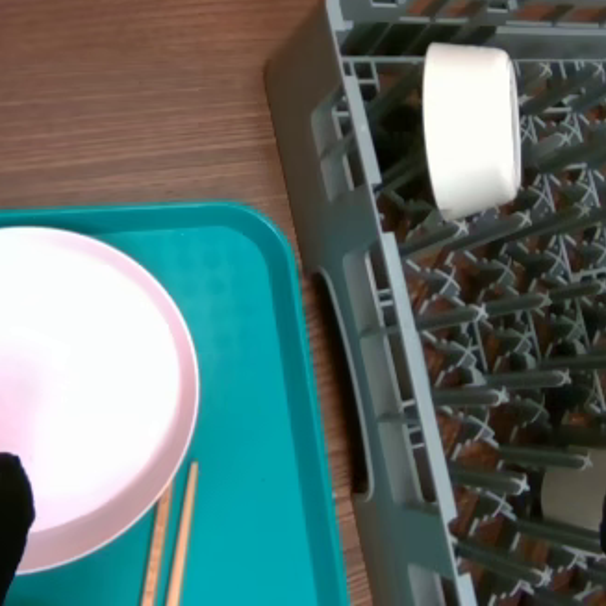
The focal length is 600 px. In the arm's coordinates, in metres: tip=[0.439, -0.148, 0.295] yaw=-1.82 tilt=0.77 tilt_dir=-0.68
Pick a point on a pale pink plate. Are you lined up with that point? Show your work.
Pale pink plate: pixel (13, 353)
Going straight down, the gripper lands at: (130, 432)
Offset right in the picture ≈ -0.068 m
Offset up in the picture ≈ 0.044 m
Picture right, in the arm's axes = (cos(yaw), sin(yaw)) = (cos(-1.82), sin(-1.82)) = (-0.247, -0.969)
Picture up, in the arm's axes = (-sin(yaw), cos(yaw)) = (0.969, -0.247)
Move = offset right × picture right + offset up × picture up = -0.068 × (-0.247, -0.969) + 0.044 × (0.969, -0.247) = (0.059, 0.055) m
Goal = tip + move = (0.439, -0.148) + (0.059, 0.055) = (0.498, -0.093) m
Distance to move = √(0.059² + 0.055²) = 0.081 m
Lined up (within 0.02 m)? 0.081 ≥ 0.02, so no
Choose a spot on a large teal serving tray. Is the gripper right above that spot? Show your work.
Large teal serving tray: pixel (265, 549)
Going straight down, the gripper lands at: (130, 432)
Offset right in the picture ≈ 0.088 m
Offset up in the picture ≈ -0.071 m
Picture right, in the arm's axes = (cos(yaw), sin(yaw)) = (cos(-1.82), sin(-1.82)) = (-0.247, -0.969)
Picture up, in the arm's axes = (-sin(yaw), cos(yaw)) = (0.969, -0.247)
Move = offset right × picture right + offset up × picture up = 0.088 × (-0.247, -0.969) + (-0.071) × (0.969, -0.247) = (-0.091, -0.068) m
Goal = tip + move = (0.439, -0.148) + (-0.091, -0.068) = (0.348, -0.216) m
Distance to move = √((-0.091)² + (-0.068)²) = 0.114 m
Lined up (within 0.02 m)? 0.114 ≥ 0.02, so no
